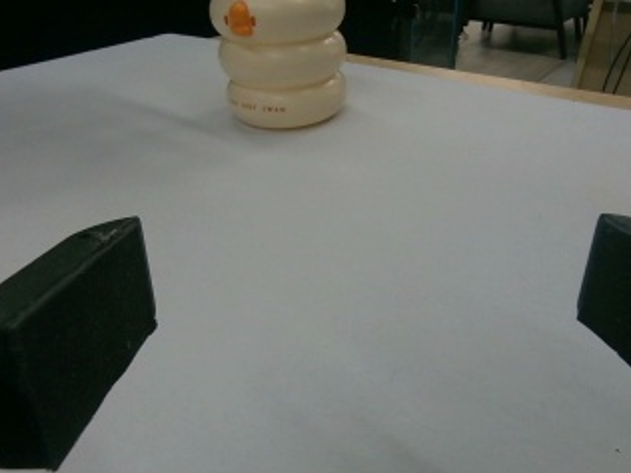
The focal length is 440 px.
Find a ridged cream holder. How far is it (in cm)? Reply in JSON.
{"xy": [284, 48], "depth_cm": 31.4}
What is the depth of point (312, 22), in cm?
30.6
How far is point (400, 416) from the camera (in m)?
0.148
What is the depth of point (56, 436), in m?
0.062
